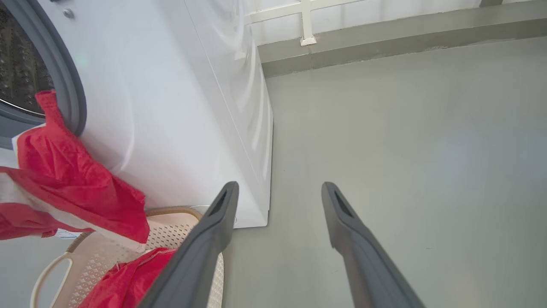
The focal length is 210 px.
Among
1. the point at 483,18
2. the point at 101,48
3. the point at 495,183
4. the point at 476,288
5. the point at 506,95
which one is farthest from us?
the point at 483,18

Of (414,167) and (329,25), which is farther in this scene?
(329,25)

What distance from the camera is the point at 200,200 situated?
14.19 inches

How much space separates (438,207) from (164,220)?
526 mm

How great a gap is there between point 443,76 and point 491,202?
20.09 inches

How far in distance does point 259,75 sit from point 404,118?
43.1 centimetres

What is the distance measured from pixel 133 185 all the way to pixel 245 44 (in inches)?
13.38

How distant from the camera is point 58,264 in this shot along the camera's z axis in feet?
1.22

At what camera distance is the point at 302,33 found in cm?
101.1

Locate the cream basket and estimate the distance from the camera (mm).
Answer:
(179, 230), 408 mm

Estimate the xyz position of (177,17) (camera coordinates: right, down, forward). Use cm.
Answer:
(-8.7, -13.7, 18.6)

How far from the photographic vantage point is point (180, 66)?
0.20 m

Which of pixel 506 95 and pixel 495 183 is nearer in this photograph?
pixel 495 183

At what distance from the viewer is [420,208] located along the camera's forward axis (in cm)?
42.4

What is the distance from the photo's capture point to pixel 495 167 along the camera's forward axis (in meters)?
0.44

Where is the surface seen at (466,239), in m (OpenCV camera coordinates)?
(0.335, 0.121, 0.363)

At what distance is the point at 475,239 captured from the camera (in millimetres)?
359

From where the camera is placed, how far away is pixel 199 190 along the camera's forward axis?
0.34 m
